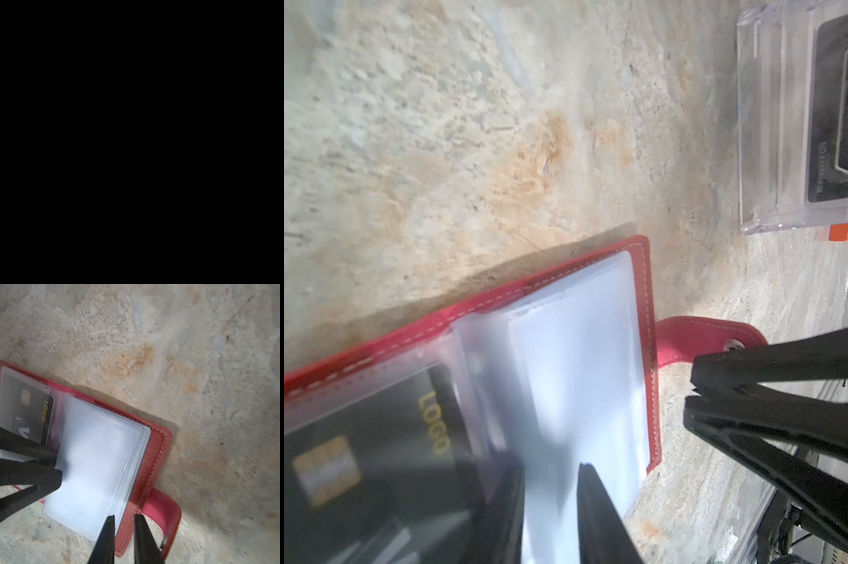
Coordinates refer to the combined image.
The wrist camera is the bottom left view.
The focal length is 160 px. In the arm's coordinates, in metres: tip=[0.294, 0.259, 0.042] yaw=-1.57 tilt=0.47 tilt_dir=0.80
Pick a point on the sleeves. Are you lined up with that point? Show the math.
Sleeves: pixel (97, 458)
Spot straight below the gripper: (134, 502)
Gap right in the image ~ -0.028 m
Gap up in the image ~ 0.029 m
Image right, in the arm's axes = (cos(yaw), sin(yaw)) = (cos(-1.57), sin(-1.57)) = (0.001, -1.000)
Image up, in the arm's axes = (-sin(yaw), cos(yaw)) = (1.000, 0.001)
Move = gap right * image right + gap up * image up = -0.028 * (0.001, -1.000) + 0.029 * (1.000, 0.001) = (0.029, 0.028) m
Target = tip + move = (0.294, 0.259) + (0.029, 0.028) = (0.323, 0.287) m
Distance to move = sqrt(0.029**2 + 0.028**2) = 0.040 m
Lined up (within 0.02 m)? 0.040 >= 0.02, so no
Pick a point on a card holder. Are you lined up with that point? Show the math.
Card holder: pixel (153, 458)
Spot straight below the gripper: (134, 502)
Gap right in the image ~ 0.013 m
Gap up in the image ~ 0.032 m
Image right, in the arm's axes = (cos(yaw), sin(yaw)) = (cos(-1.57), sin(-1.57)) = (0.001, -1.000)
Image up, in the arm's axes = (-sin(yaw), cos(yaw)) = (1.000, 0.001)
Move = gap right * image right + gap up * image up = 0.013 * (0.001, -1.000) + 0.032 * (1.000, 0.001) = (0.032, -0.013) m
Target = tip + move = (0.294, 0.259) + (0.032, -0.013) = (0.326, 0.246) m
Distance to move = sqrt(0.032**2 + (-0.013)**2) = 0.035 m
Lined up (within 0.02 m)? 0.035 >= 0.02, so no
